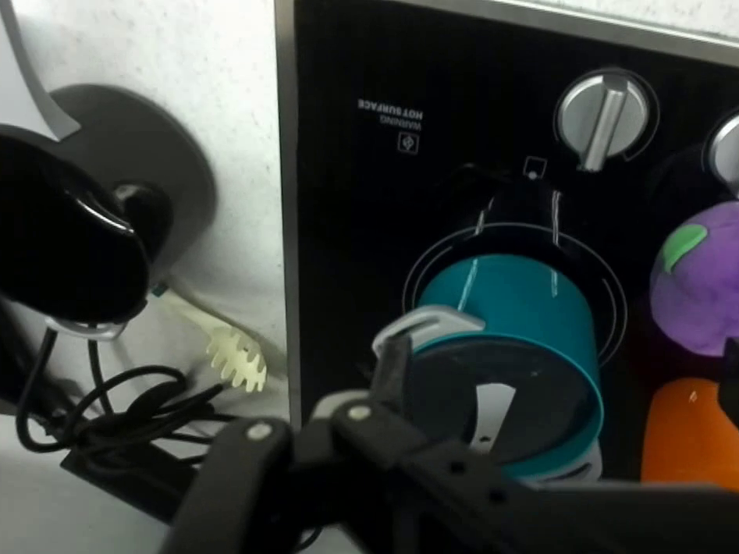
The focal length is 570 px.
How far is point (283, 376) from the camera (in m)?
0.443
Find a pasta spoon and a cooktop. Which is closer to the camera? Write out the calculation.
Pasta spoon: at (232, 351), depth ≈ 41.3 cm
Cooktop: at (358, 233), depth ≈ 34.8 cm
Compare the depths: 34.8 < 41.3
Closer to the camera: cooktop
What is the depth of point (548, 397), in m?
0.284
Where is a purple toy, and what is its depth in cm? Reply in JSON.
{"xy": [737, 273], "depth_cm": 25.6}
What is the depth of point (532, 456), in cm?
31.6
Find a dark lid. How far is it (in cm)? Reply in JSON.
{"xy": [548, 403], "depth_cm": 28.6}
